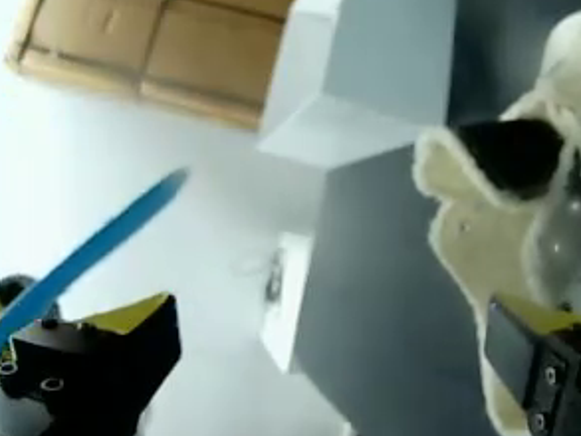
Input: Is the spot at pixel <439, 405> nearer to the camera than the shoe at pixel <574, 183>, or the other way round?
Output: The shoe at pixel <574, 183>
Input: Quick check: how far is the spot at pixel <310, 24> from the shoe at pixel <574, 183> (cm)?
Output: About 69.4 centimeters
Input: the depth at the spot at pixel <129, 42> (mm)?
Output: About 1361 millimeters
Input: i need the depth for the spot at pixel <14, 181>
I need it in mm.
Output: About 1407 millimeters
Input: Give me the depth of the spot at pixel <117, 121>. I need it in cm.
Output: About 149.9 centimeters
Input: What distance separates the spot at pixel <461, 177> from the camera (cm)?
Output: About 20.3 centimeters
